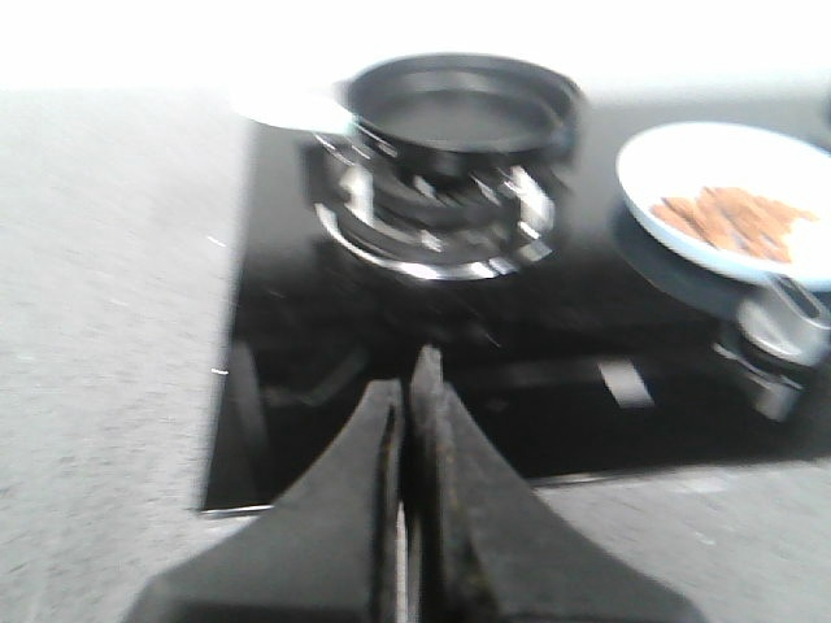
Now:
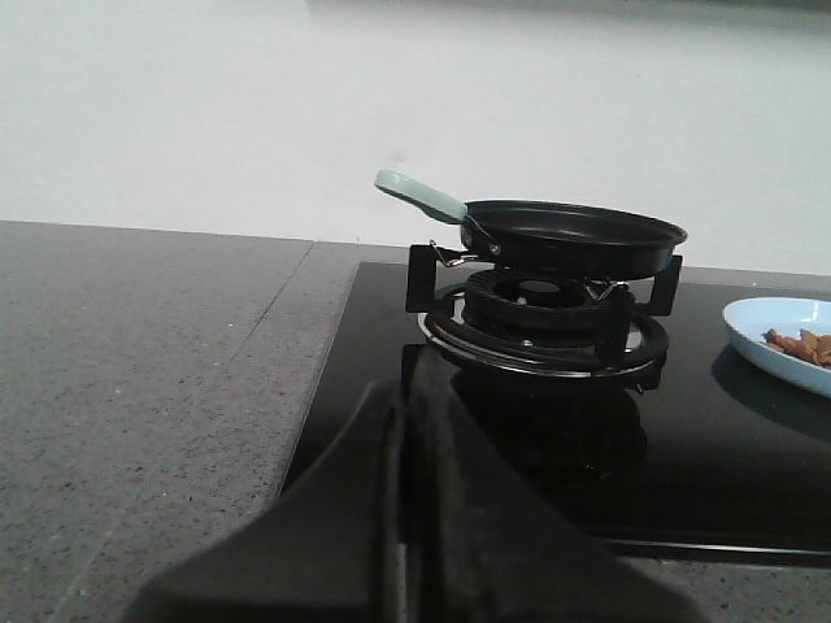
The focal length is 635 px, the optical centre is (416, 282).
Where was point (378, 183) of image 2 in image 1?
[251, 104]
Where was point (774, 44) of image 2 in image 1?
out of view
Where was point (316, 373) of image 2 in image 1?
[224, 300]
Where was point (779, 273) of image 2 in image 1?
[690, 68]
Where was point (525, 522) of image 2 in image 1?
on the gripper
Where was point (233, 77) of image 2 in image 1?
out of view
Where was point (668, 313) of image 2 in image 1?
[570, 166]
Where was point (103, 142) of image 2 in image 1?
out of view
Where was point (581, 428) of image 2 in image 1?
[479, 340]
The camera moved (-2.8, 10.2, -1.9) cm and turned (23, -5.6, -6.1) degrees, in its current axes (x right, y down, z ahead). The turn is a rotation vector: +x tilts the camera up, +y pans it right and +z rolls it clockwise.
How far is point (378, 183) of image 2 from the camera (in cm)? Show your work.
Same point in image 1: (251, 104)
Lens distortion: small
With the camera's turn undone = (251, 104) rotated by (-23, 5.6, 6.1) degrees = (326, 352)
Disparity in y = 352 - 183 = 169 px
Pixels from centre = 352 - 282 = 70 px
Depth = (focal length * move down - pixels from centre * move ahead) / disparity = (635 * 10.2 - 70 * (-1.9)) / 169 = (6477 - (-133)) / 169 = 6610 / 169 = 39.1 cm
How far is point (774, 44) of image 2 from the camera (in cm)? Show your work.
Same point in image 1: out of view, so can't triangulate
Depth by eye ~ 67.5 cm
